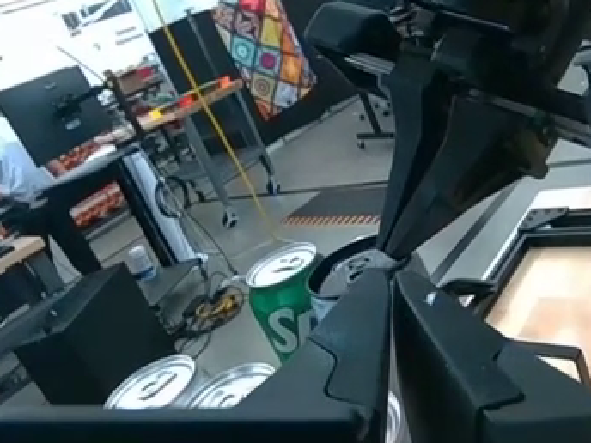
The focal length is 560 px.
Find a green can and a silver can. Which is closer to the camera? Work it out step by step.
Green can: pixel (279, 273), depth ≈ 37.9 cm
Silver can: pixel (165, 382), depth ≈ 30.5 cm
Depths: 30.5 < 37.9
Closer: silver can
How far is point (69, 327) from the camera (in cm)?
208.6
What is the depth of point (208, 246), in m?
3.89
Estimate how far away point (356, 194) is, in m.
3.80
